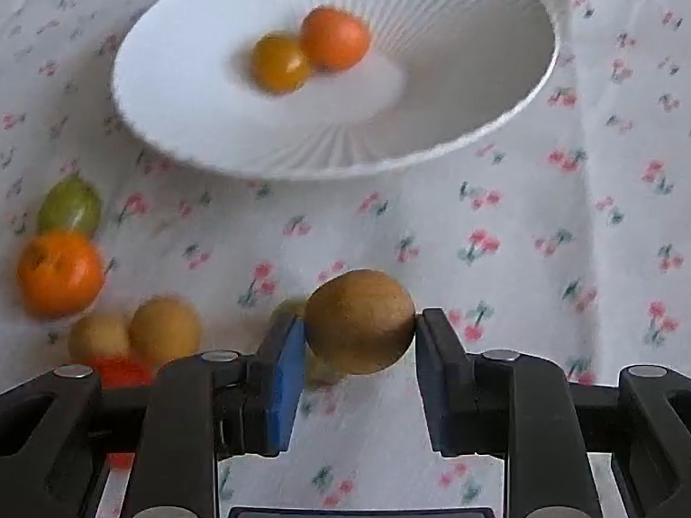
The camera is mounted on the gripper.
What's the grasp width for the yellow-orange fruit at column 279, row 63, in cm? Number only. 2.9
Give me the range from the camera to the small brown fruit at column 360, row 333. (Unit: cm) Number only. 13.5
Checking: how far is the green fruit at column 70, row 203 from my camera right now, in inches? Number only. 10.4
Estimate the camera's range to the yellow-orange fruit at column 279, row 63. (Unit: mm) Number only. 327
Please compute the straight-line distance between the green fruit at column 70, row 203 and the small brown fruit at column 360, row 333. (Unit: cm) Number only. 18.0
